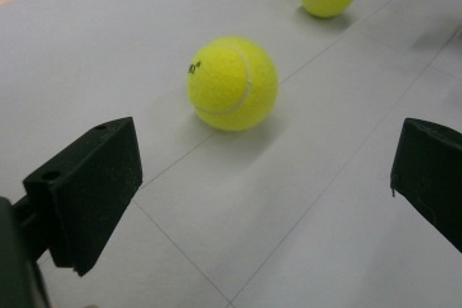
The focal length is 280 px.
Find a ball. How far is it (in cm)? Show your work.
Position in the image: (232, 82)
Opposite edges: (211, 126), (253, 42)
Size in pixels = √((253 - 211)² + (126 - 42)²) = 94 px
Actual size ≈ 6.4 cm
Distance = focal length · actual size / size in pixels = 280 · 6.4 / 94 = 19.1 cm
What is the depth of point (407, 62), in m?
0.298
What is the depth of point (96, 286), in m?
0.148
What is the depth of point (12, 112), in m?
0.215
